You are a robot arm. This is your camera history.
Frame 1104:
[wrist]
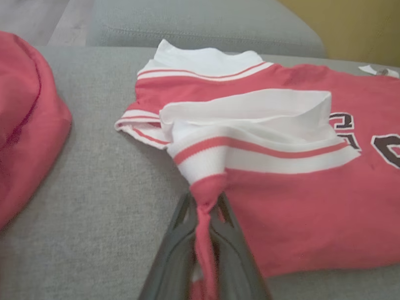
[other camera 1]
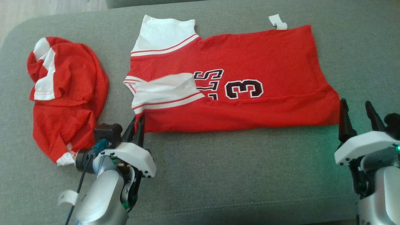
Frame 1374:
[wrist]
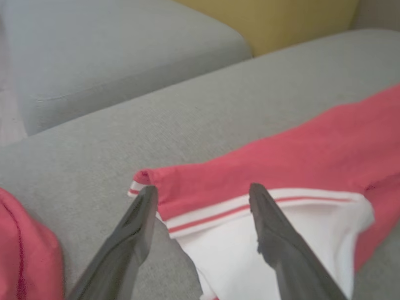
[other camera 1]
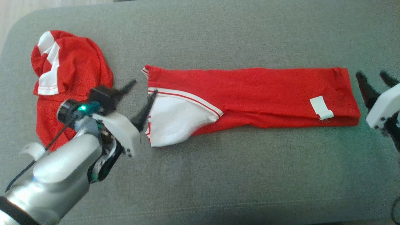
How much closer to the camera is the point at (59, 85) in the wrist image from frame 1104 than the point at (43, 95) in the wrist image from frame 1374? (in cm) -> 23.7
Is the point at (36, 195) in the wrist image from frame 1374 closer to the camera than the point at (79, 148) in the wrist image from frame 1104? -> nope
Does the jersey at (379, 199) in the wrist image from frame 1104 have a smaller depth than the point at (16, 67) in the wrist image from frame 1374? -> yep
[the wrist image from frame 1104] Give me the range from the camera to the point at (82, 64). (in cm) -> 26.9
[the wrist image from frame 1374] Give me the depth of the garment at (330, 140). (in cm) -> 23.8
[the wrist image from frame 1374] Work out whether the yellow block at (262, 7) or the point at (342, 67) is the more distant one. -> yellow block at (262, 7)
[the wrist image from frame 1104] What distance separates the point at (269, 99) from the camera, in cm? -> 17.7
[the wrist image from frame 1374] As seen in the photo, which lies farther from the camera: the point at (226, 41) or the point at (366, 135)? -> point at (226, 41)
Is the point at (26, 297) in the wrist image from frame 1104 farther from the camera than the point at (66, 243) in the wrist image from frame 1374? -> nope
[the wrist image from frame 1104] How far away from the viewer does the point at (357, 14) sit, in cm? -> 56.7
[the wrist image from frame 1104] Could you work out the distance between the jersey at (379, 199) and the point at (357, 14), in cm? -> 60.5
